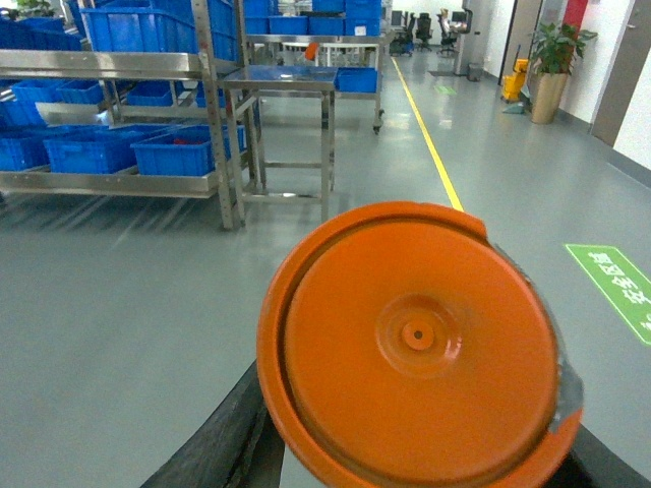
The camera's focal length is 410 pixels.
If you stretched a string from the point @ 417,341 straight to point 208,46, how long would it be?
About 2.03m
Need depth of the point @ 417,341 from the camera.
About 0.07m
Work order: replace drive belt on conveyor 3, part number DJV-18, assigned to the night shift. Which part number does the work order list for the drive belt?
DJV-18
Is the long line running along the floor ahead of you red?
No, it's yellow.
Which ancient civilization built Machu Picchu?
The Inca
the depth at point 28,38?
About 2.08m
What depth does the camera see point 472,302 at?
About 0.07m
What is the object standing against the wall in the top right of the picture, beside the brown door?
A potted plant
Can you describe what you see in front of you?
A round orange object fills the foreground, with a grey-floored workspace behind it that has metal shelves of blue bins, a metal table and a potted plant.
